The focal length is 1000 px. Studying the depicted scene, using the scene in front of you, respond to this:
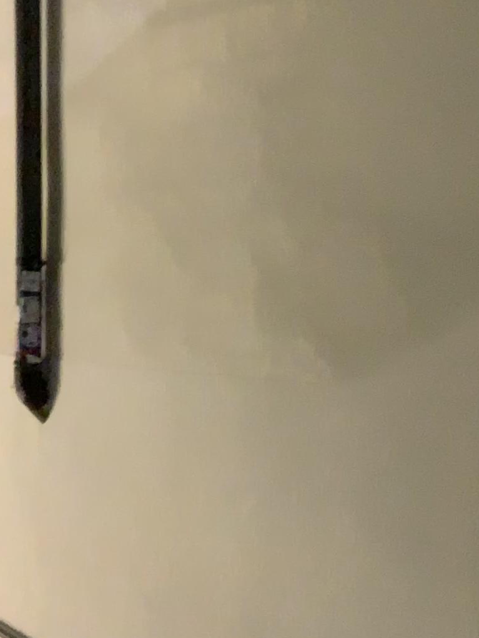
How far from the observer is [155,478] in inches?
133

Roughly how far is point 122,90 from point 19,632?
2284 millimetres

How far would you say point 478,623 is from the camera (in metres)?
2.31

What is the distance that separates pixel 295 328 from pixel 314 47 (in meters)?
0.77

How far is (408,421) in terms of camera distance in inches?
96.9

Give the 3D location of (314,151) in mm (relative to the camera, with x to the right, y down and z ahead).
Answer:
(203, -457, 2688)

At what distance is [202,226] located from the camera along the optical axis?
311 cm

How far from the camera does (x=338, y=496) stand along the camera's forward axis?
267 centimetres

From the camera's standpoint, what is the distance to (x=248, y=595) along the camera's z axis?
3.00m

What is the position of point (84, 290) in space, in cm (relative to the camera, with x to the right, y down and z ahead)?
(-57, -10, 373)

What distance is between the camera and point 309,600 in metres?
2.78

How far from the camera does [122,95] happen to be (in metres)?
3.47

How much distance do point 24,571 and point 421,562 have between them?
2231 millimetres

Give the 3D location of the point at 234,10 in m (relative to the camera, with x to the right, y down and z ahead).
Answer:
(-0.01, -0.92, 2.94)

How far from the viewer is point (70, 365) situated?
384 centimetres

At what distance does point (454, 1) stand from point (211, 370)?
1.35 m
